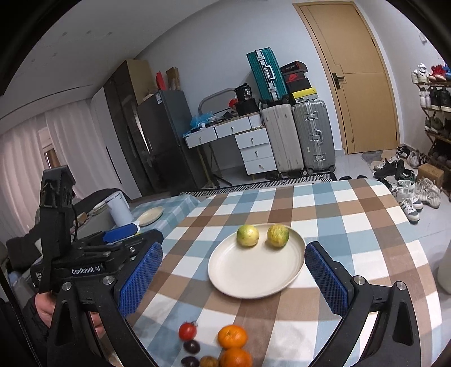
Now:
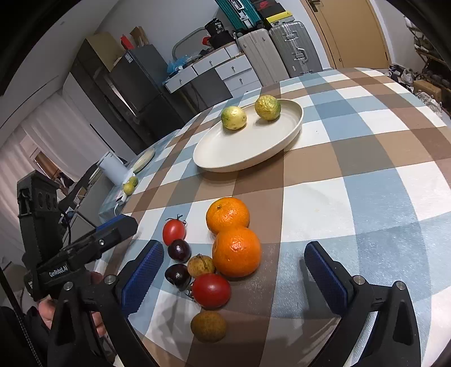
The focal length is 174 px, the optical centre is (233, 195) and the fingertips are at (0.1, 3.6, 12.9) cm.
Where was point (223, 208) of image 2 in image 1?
[232, 335]
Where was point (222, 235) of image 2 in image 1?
[229, 353]
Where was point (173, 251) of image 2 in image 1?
[187, 346]
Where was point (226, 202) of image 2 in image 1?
[234, 331]
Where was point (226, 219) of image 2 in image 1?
[233, 342]
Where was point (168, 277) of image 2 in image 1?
[183, 363]
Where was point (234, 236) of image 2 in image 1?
[237, 356]
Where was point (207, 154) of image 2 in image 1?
[219, 269]
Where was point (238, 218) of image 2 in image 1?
[240, 342]
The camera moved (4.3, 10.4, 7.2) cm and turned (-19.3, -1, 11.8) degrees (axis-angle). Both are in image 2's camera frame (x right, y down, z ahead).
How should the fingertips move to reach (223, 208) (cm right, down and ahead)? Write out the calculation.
Same point in image 1: (232, 335)
Lens distortion: too large to triangulate
Depth ≈ 15.9 cm
Right of the camera = (x - centre x) · depth / focal length = (223 - 233) · 15.9 / 174 = -0.9 cm
Down from the camera = (y - centre y) · depth / focal length = (208 - 195) · 15.9 / 174 = 1.2 cm
Offset = (right, down, depth) - fingertips = (-0.9, 1.2, 15.9) - (0.1, 3.6, 12.9) = (-1.0, -2.4, 3.0) cm
If I closed now, would that point be between the fingertips? no
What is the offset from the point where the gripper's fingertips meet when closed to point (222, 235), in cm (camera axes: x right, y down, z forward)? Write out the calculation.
Same point in image 1: (229, 353)
Lens distortion: too large to triangulate
Depth ≈ 12.9 cm
Right of the camera = (x - centre x) · depth / focal length = (222 - 233) · 12.9 / 174 = -0.8 cm
Down from the camera = (y - centre y) · depth / focal length = (235 - 195) · 12.9 / 174 = 3.0 cm
Offset = (right, down, depth) - fingertips = (-0.8, 3.0, 12.9) - (0.1, 3.6, 12.9) = (-0.9, -0.6, 0.0) cm
If I closed now, would that point be between the fingertips? yes
